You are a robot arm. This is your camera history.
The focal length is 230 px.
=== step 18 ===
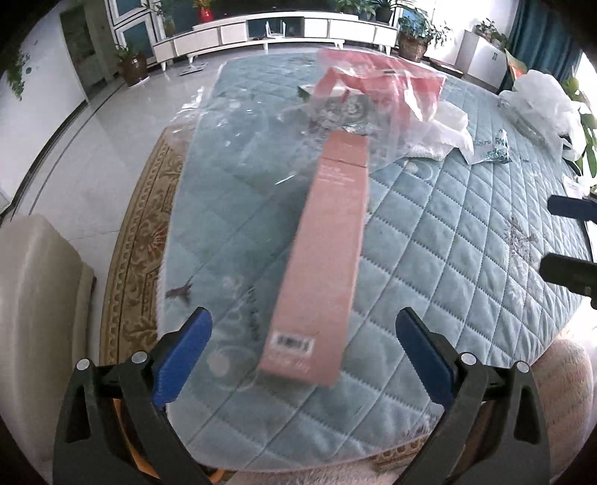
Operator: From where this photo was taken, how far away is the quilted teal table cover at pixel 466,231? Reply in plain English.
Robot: The camera is 17.5 cm from the quilted teal table cover at pixel 466,231.
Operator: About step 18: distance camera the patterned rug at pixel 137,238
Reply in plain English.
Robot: It's about 70.3 cm away.
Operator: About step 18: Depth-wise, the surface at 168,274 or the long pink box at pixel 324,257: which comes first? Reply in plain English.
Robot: The long pink box at pixel 324,257 is closer to the camera.
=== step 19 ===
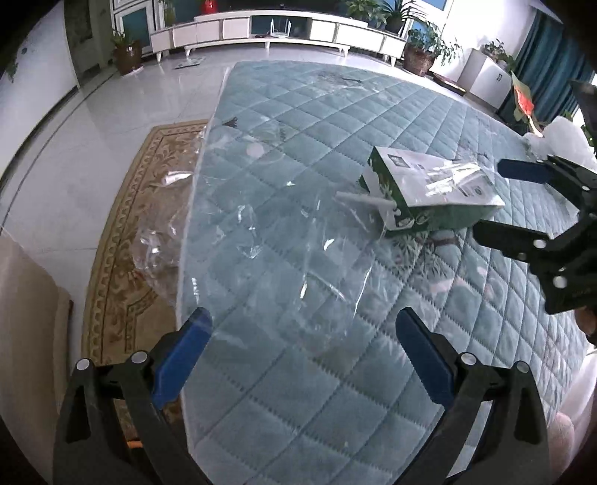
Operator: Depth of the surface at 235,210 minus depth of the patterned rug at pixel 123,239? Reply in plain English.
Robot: That's about -46.3 cm.
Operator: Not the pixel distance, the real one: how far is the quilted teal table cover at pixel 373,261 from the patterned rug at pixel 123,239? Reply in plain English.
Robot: Straight line: 80.6 cm.
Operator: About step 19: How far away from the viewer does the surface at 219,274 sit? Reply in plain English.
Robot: It's about 13.1 cm away.
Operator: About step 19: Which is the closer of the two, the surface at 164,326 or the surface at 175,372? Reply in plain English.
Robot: The surface at 175,372, I think.
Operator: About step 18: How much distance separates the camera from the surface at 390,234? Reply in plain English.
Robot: It's roughly 17.2 cm from the lens.
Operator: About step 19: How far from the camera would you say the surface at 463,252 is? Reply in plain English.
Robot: Around 16.2 cm.
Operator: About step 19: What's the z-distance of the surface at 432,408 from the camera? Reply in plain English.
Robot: Somewhere near 10.3 cm.
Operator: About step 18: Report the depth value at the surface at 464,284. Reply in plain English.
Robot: Roughly 15.2 cm from the viewpoint.
